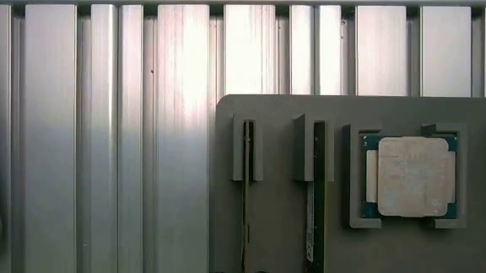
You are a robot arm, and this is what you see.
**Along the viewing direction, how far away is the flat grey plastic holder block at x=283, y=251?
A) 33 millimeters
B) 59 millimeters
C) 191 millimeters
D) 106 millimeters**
C)

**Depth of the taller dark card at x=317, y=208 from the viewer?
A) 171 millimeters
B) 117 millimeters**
A)

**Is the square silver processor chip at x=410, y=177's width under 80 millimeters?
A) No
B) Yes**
B)

